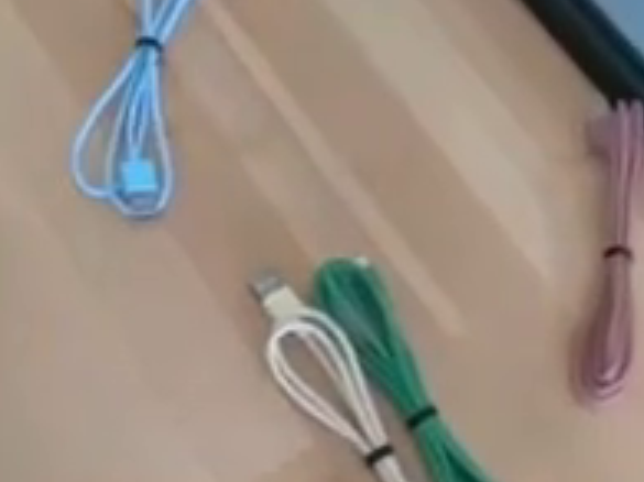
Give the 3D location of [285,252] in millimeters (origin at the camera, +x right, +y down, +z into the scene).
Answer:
(-18, 6, 500)

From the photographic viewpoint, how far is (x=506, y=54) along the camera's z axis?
58.5 centimetres

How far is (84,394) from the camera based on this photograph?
446 mm

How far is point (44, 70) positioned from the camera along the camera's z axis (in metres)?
0.520

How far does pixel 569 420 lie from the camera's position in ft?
1.604

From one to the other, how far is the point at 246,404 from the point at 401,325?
0.273ft

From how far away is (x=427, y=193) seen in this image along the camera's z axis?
1.747 feet

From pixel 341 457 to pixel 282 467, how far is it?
0.027 metres

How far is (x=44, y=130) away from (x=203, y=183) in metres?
0.078

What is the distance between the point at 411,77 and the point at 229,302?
0.161 meters

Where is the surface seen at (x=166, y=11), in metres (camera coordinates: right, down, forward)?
(-0.079, -0.114, 0.551)

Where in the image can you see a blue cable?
(140, 107)

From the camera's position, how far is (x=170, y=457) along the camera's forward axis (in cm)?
44.1

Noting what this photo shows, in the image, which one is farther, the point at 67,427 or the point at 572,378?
the point at 572,378

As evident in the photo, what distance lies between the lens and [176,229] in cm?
49.3

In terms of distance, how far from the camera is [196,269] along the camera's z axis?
1.595 feet
